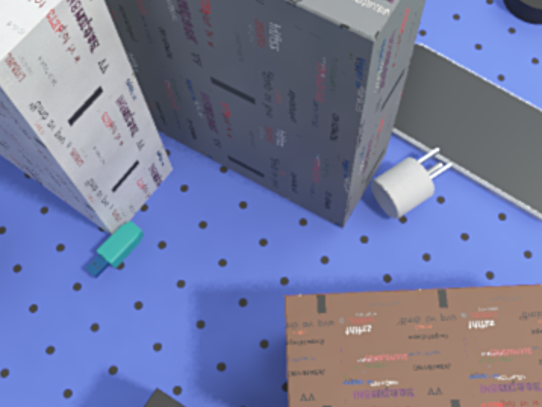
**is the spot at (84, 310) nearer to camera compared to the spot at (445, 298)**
no

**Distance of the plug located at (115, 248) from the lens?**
45.6 centimeters

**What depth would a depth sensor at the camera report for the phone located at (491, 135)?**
47.9 centimeters

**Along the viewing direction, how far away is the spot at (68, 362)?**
44.5 centimeters

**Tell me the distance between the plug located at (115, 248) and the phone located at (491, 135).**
25.4 centimeters

